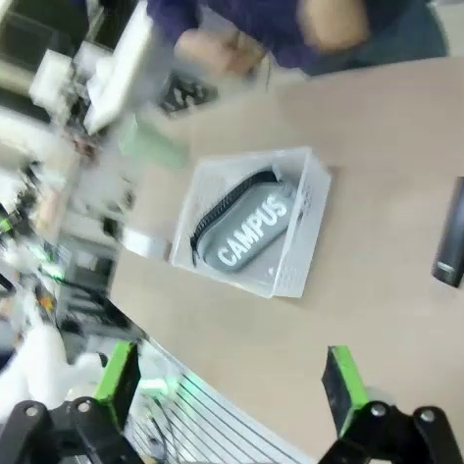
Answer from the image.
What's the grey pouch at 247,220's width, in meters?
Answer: 0.106 m
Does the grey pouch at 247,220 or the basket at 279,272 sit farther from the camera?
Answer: the grey pouch
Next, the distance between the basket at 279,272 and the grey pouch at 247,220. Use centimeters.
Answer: 13.6 cm
